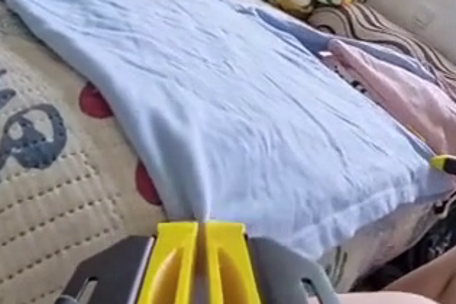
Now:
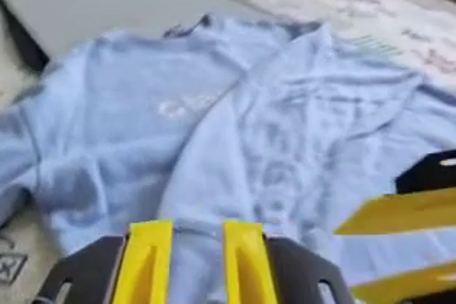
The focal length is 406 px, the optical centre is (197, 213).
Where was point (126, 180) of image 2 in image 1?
out of view
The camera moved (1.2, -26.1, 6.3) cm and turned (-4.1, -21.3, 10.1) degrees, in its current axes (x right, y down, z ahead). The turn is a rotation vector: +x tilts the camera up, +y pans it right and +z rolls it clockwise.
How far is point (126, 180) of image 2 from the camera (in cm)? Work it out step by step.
Same point in image 1: out of view, so can't triangulate
Depth by eye ≈ 39.1 cm
